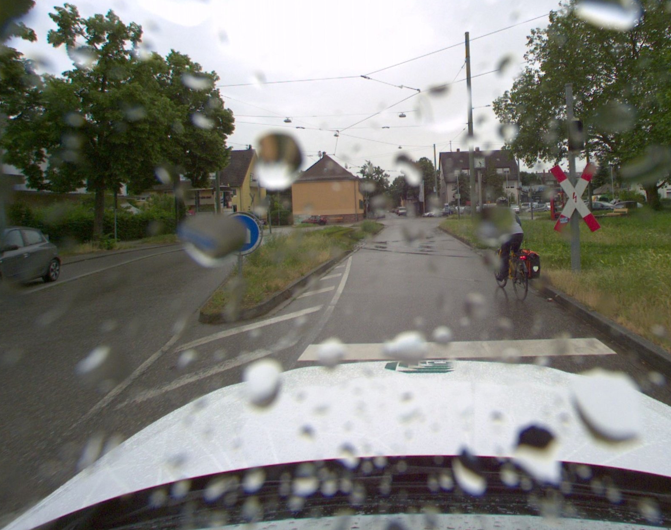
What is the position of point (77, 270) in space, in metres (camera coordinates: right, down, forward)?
(-7.90, 0.02, 15.11)

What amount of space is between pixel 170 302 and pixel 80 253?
17.6m

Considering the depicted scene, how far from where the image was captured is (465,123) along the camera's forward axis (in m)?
22.1

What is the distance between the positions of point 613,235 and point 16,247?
15134 millimetres

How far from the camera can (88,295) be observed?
1020 centimetres

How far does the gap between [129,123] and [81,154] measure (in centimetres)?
256

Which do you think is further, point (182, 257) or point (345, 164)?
point (345, 164)

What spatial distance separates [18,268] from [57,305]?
2.77m

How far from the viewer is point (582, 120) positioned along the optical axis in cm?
2404

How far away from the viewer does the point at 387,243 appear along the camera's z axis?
730 inches

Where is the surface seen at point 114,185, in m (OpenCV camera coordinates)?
(-10.59, -4.08, 22.65)

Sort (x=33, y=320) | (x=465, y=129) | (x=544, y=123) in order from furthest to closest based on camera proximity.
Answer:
(x=544, y=123) → (x=465, y=129) → (x=33, y=320)

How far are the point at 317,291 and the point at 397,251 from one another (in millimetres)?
7125

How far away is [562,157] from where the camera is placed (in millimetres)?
32022

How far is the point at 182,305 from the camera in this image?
6853 mm

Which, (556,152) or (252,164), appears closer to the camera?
(556,152)

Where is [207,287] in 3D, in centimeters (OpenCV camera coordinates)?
(-186, 28, 696)

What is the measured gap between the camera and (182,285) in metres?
6.87

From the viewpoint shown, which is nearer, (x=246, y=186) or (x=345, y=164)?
(x=345, y=164)

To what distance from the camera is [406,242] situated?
18612 millimetres

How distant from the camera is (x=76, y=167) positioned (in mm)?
21504

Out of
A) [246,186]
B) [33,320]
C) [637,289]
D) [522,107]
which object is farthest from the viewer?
[246,186]

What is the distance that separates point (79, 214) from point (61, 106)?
10592 millimetres
